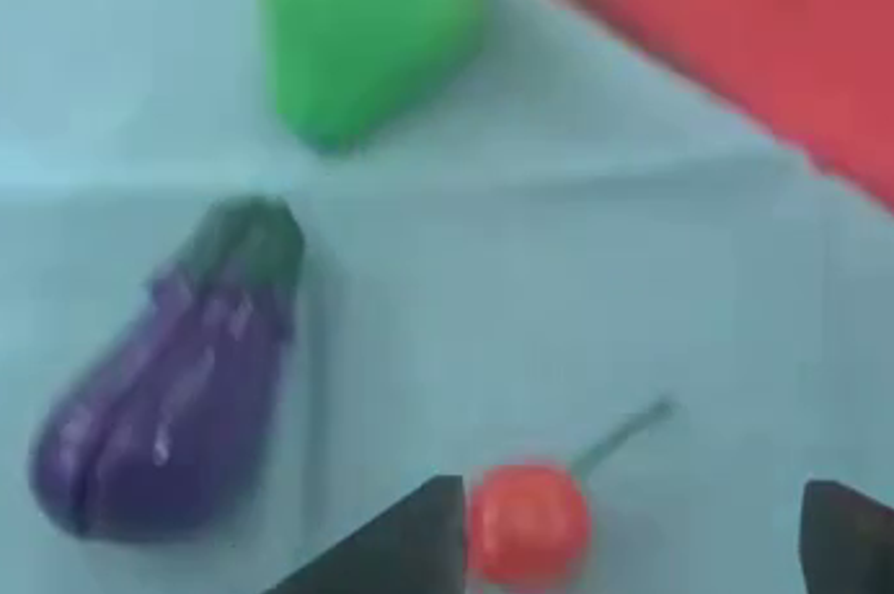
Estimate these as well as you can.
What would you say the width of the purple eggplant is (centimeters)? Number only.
3.4
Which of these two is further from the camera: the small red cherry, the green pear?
green pear
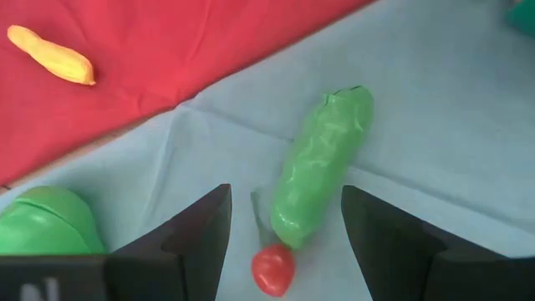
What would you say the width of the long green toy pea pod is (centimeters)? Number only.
3.1
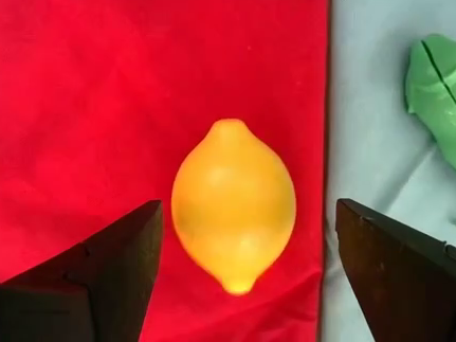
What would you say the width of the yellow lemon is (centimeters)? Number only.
4.5
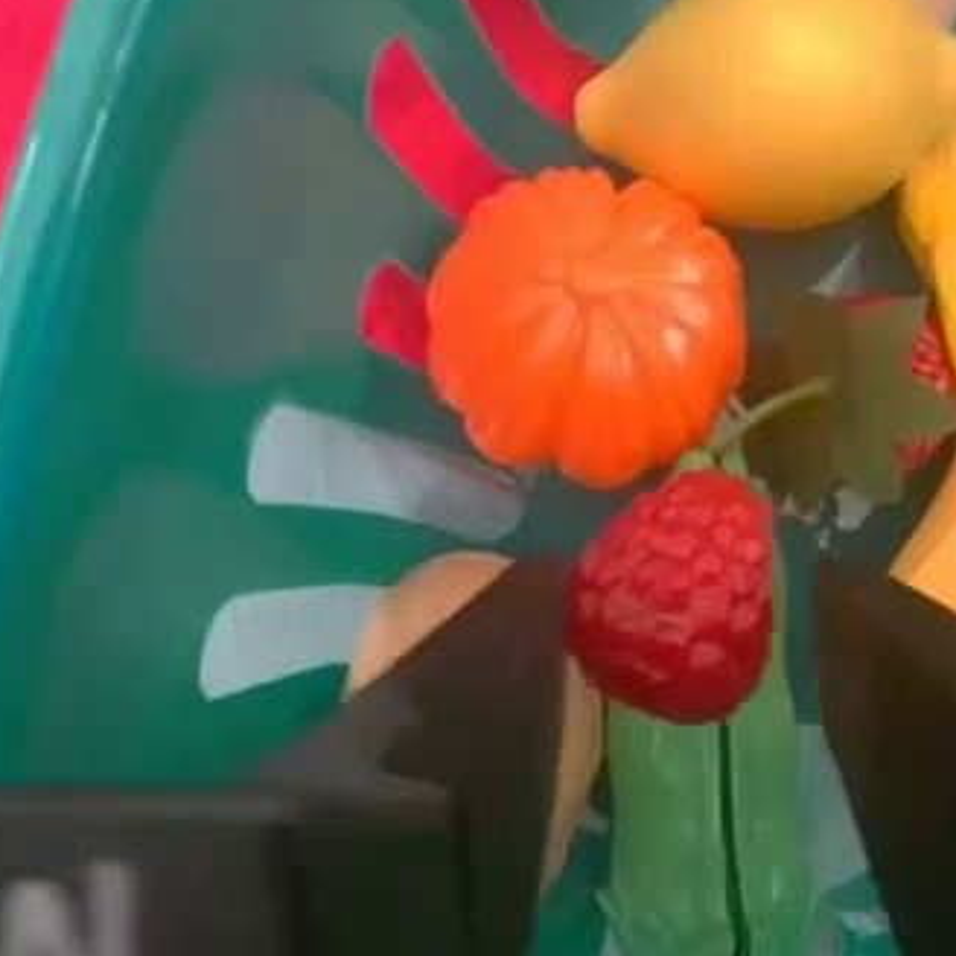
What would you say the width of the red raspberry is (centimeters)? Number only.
2.1
